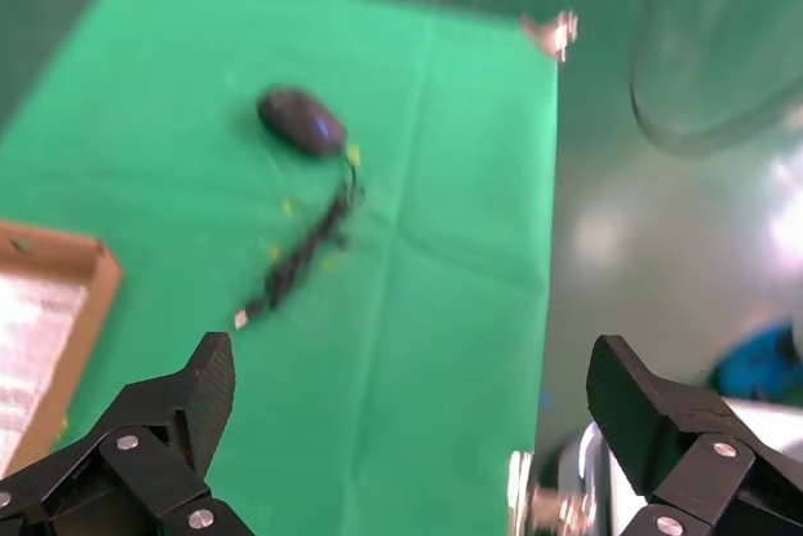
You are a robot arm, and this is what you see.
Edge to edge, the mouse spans 57 mm.
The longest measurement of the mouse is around 103 mm.
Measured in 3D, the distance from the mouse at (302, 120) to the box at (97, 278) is 257 mm.
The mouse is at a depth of 581 mm.
